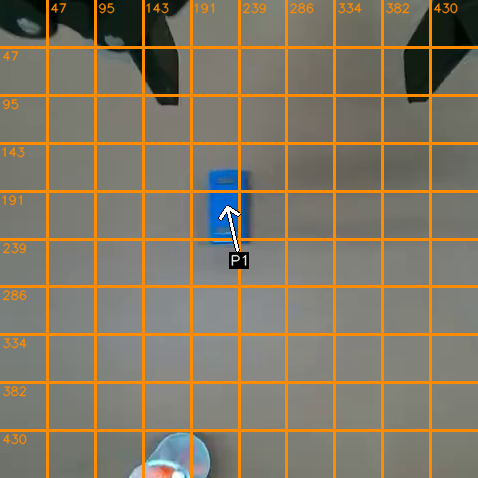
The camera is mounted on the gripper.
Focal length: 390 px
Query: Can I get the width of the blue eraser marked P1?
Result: 5.8 cm
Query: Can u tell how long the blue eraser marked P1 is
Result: 11.0 cm
